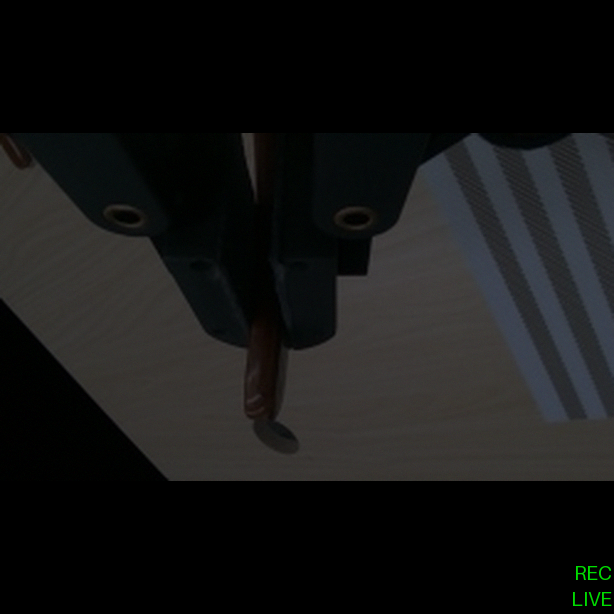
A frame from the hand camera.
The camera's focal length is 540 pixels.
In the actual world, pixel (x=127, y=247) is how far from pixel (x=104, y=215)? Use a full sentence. The vector from pixel (x=127, y=247) to pixel (x=104, y=215) has a length of 14.9 inches.
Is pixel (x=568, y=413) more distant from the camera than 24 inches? No
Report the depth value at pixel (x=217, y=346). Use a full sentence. From where the picture was taken, pixel (x=217, y=346) is about 17.9 inches away.
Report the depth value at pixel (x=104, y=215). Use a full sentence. Measured from the camera, pixel (x=104, y=215) is 2.8 inches away.
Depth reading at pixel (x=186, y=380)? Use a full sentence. The z-distance from the camera to pixel (x=186, y=380) is 20.3 inches.
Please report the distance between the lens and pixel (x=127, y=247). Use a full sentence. From the viewpoint of this photo, pixel (x=127, y=247) is 17.0 inches away.
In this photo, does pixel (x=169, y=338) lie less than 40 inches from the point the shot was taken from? Yes
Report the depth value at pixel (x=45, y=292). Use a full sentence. The estimated depth of pixel (x=45, y=292) from the camera is 21.0 inches.
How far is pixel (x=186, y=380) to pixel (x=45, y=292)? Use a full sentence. The distance of pixel (x=186, y=380) from pixel (x=45, y=292) is about 6.5 inches.
